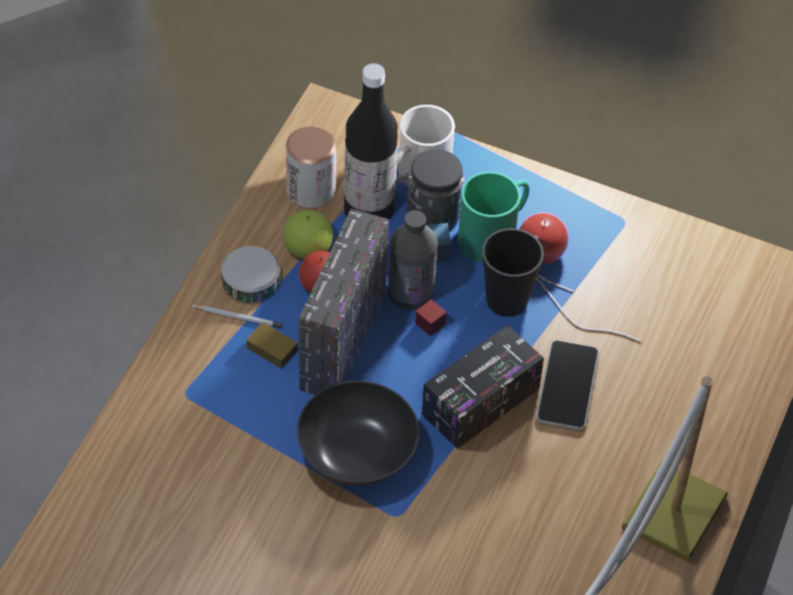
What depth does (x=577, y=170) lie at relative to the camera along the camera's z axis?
462.7 centimetres

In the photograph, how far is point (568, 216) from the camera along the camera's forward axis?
3.36m

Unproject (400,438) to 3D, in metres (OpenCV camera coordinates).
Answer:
(0.006, 0.196, 3.086)

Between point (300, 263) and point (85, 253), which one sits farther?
point (85, 253)

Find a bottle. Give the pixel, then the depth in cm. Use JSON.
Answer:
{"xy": [371, 151], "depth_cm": 319.1}

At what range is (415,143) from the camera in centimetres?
329.9

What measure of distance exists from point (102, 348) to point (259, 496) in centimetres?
133.8

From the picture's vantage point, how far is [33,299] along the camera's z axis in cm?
437.7

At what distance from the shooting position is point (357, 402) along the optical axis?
10.217ft

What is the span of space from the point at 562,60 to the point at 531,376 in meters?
1.82

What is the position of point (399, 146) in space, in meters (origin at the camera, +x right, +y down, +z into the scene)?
(0.005, -0.227, 3.348)

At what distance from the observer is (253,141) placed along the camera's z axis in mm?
4646

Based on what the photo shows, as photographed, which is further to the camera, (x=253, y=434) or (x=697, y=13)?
(x=697, y=13)

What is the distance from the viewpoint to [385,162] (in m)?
3.22

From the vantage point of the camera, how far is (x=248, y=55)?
15.728 ft

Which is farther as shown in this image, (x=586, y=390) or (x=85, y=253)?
(x=85, y=253)

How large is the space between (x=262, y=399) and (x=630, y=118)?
180.1 centimetres

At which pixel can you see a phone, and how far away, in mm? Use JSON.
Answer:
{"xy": [567, 385], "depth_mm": 3160}

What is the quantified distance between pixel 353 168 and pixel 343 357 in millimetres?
307
